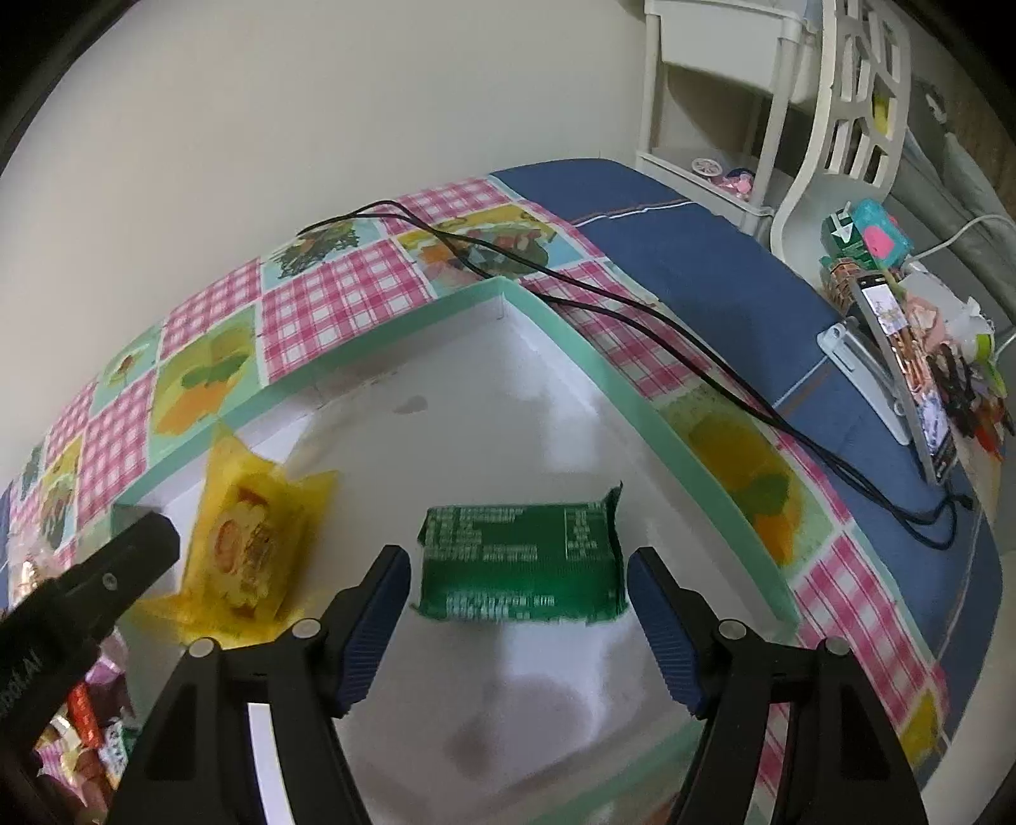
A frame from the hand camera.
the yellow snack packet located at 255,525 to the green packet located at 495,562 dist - 9.4 cm.
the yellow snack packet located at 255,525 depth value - 12.4 cm.
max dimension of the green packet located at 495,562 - 7.0 cm.
